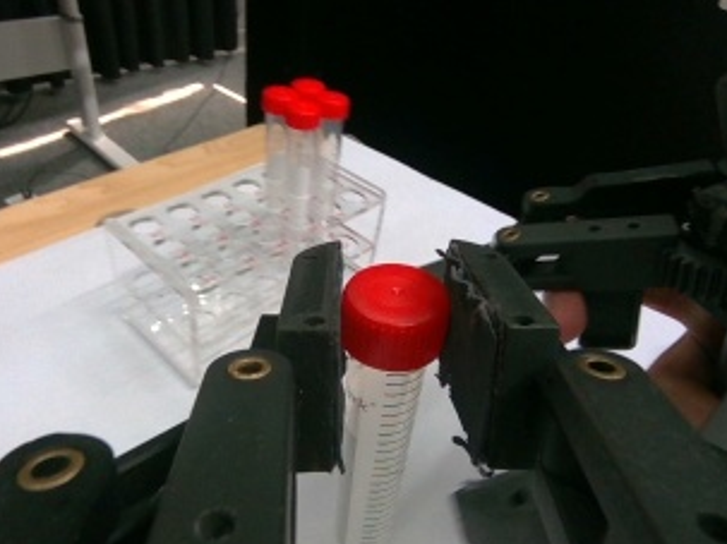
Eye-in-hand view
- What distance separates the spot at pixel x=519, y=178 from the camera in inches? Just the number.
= 42.2
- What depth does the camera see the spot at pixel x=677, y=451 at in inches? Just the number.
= 2.2
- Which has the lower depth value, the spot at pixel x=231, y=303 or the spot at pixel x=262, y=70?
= spot at pixel x=231, y=303
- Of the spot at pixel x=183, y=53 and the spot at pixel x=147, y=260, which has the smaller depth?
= spot at pixel x=147, y=260
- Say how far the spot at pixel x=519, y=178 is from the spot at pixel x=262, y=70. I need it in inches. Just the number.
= 31.6
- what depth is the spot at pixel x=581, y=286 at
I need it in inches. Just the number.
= 6.3
